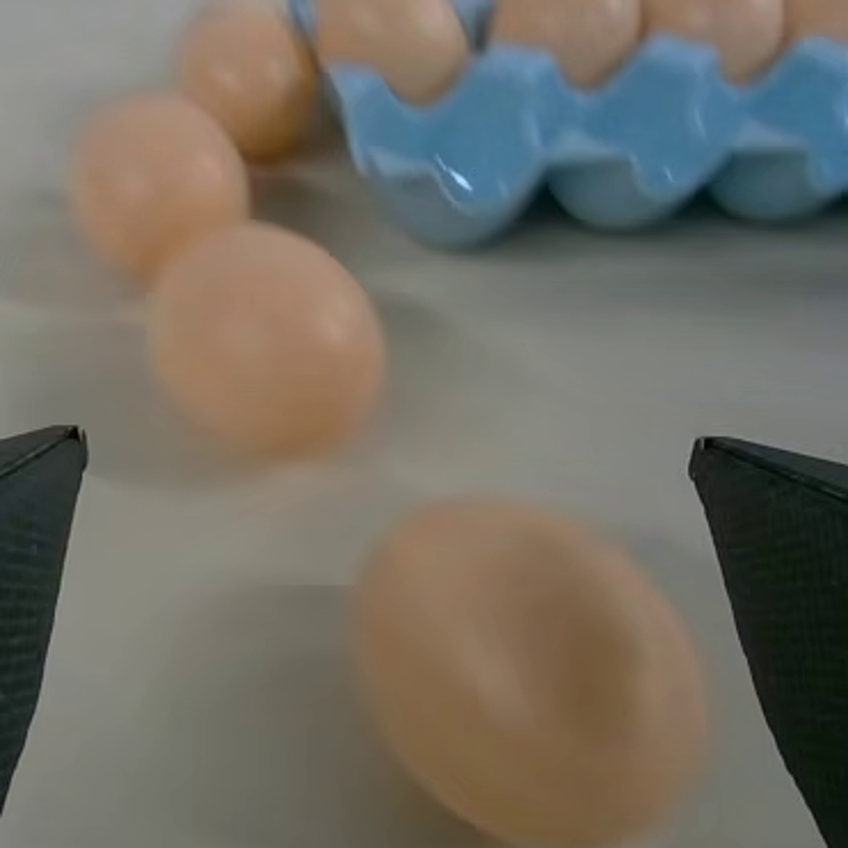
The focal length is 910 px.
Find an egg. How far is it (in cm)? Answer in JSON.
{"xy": [526, 670], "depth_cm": 10.4}
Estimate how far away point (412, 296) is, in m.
0.21
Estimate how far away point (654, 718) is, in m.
0.10
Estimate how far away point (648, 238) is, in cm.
24.3
